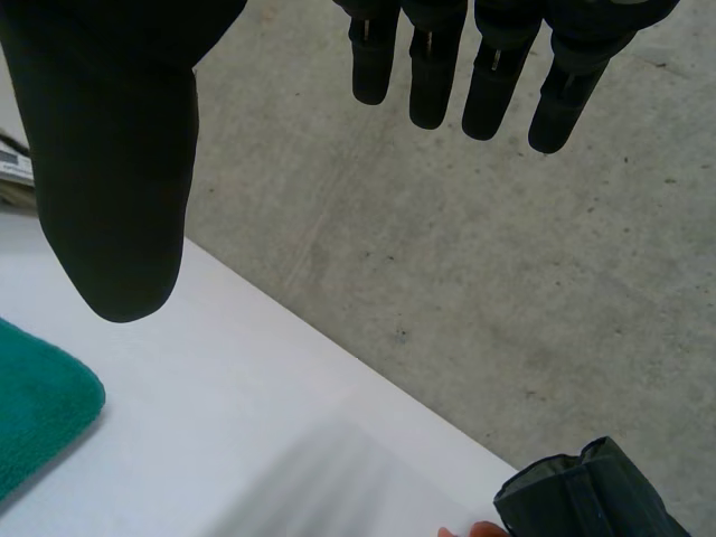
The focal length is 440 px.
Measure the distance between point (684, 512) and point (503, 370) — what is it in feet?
0.929

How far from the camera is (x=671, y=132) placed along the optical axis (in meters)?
0.554

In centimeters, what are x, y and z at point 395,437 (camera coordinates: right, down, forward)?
(5.1, 21.4, 54.4)

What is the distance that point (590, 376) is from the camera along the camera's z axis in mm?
604

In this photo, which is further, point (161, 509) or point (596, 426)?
point (596, 426)

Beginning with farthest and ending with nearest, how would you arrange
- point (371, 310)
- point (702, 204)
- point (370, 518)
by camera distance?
point (371, 310) > point (702, 204) > point (370, 518)

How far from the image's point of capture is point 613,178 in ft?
1.902

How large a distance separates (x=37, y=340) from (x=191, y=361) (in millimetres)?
160

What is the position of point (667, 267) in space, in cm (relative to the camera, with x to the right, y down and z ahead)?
(40.6, 0.4, 56.6)

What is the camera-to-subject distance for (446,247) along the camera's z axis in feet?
2.159

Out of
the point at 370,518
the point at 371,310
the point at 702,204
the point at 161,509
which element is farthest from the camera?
the point at 371,310

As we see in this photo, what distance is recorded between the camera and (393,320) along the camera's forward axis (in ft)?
2.275

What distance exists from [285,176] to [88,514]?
55.7cm

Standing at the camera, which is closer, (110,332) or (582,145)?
(110,332)

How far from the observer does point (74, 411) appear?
0.307 m

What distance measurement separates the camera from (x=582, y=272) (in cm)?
60.0

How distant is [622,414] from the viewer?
1.946ft

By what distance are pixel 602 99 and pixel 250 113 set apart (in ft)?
1.764

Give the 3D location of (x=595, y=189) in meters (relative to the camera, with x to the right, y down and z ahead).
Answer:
(0.324, -0.101, 0.587)

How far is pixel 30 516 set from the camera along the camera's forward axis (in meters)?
0.261

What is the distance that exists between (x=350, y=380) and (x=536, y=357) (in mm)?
267

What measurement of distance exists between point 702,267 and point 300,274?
564 millimetres

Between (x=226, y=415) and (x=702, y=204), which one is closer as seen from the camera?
(x=226, y=415)
